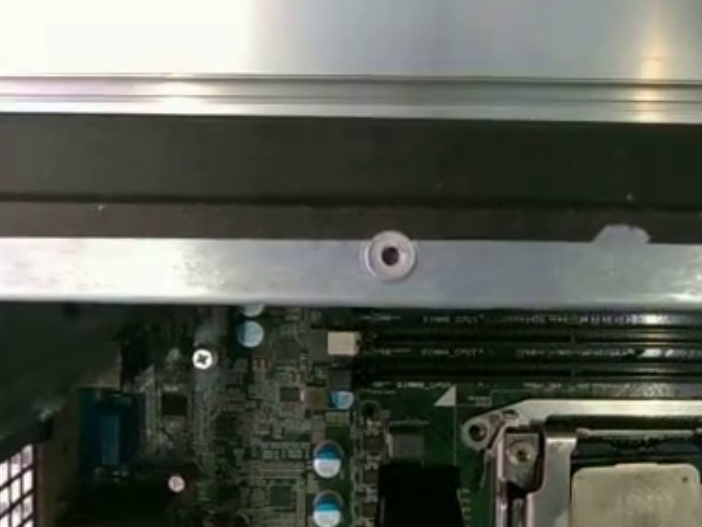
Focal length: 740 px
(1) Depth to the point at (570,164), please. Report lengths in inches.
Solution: 2.8 inches from the camera.
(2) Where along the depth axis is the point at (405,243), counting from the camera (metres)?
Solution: It's about 0.073 metres away.
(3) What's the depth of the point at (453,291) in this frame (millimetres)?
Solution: Roughly 73 millimetres.
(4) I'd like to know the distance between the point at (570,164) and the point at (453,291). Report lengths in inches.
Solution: Roughly 0.7 inches.
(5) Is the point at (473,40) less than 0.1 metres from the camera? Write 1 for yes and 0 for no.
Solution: 0
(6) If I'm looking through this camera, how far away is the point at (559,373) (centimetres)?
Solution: Looks like 22.2 centimetres.
